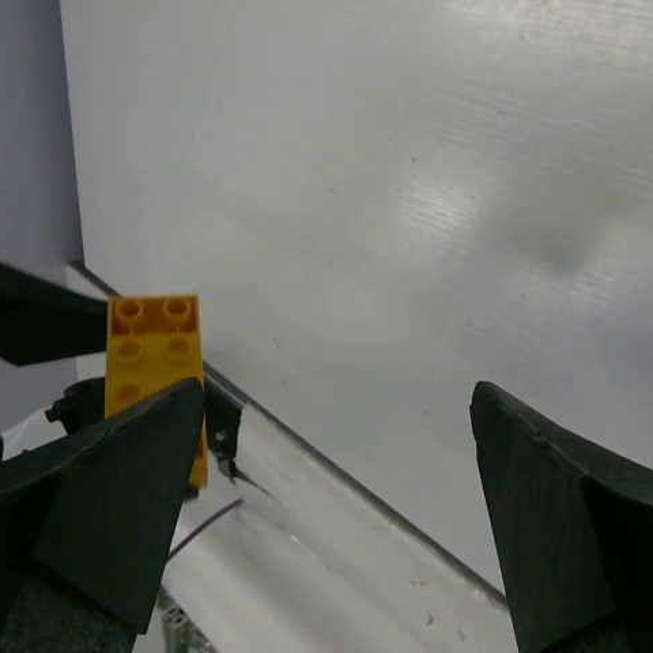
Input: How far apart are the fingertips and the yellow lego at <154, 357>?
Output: 2.8in in a straight line.
